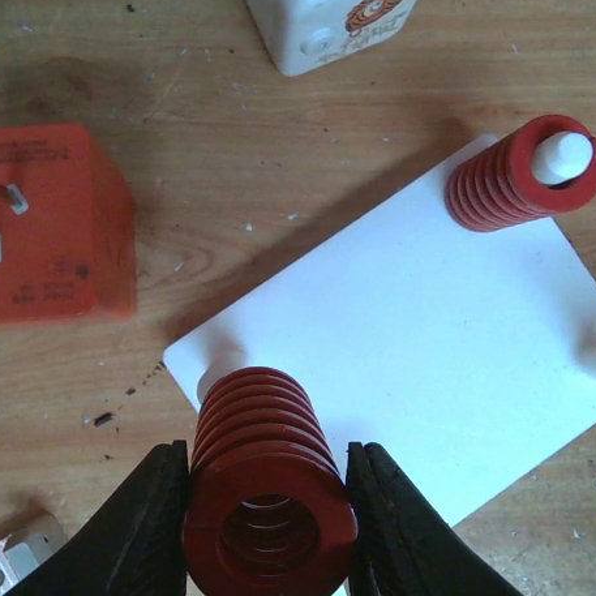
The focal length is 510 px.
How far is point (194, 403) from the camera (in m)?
0.197
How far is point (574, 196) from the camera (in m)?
0.151
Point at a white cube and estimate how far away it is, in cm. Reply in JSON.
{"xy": [316, 16], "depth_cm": 17.0}
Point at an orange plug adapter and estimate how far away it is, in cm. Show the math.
Pixel: (14, 214)
Endpoints: (7, 128), (16, 320)
Size in pixels = sqrt((16 - 7)^2 + (320 - 128)^2) = 192 px
True size: about 5.9 cm
Distance = focal length * true size / size in pixels = 510 * 5.9 / 192 = 15.7 cm
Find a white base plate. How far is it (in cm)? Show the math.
Pixel: (429, 334)
Endpoints: (325, 243), (497, 494)
Size in pixels = sqrt((497 - 325)^2 + (494 - 243)^2) = 304 px
True size: about 11.9 cm
Distance = focal length * true size / size in pixels = 510 * 11.9 / 304 = 20.0 cm
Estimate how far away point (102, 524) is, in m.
0.063
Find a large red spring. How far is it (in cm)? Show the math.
Pixel: (270, 523)
Endpoints: (192, 481), (341, 481)
Size in pixels = 341 - 192 = 149 px
True size: about 2.5 cm
Distance = focal length * true size / size in pixels = 510 * 2.5 / 149 = 8.6 cm
